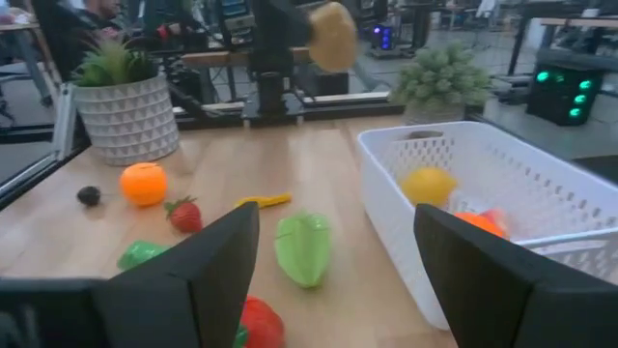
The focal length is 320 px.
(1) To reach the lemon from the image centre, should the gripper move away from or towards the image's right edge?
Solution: towards
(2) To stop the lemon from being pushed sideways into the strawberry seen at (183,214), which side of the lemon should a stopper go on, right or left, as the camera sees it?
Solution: left
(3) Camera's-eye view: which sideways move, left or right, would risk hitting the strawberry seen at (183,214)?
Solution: left
